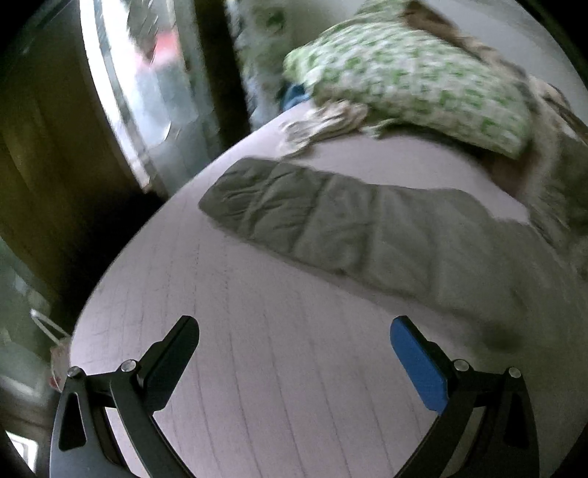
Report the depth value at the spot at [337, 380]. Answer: 14.5 centimeters
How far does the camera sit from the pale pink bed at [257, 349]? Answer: 16.3 centimeters
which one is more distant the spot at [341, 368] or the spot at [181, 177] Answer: The spot at [181, 177]
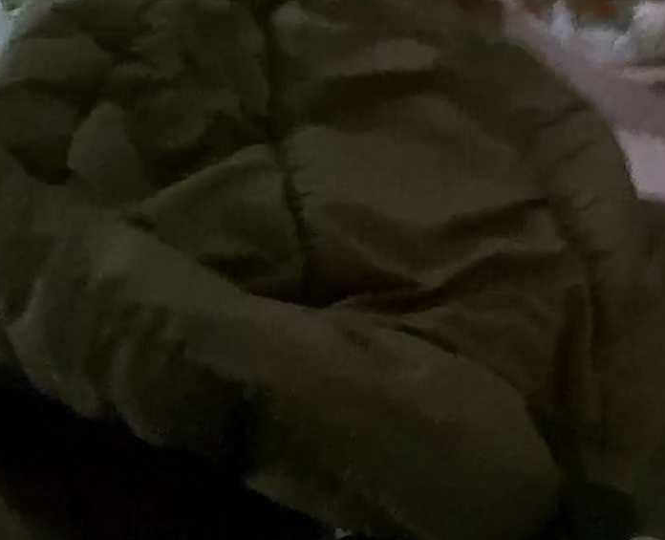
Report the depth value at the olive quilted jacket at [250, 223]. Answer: 9.2 centimeters
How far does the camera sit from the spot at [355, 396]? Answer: 7.6 centimeters
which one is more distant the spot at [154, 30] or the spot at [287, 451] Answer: The spot at [154, 30]
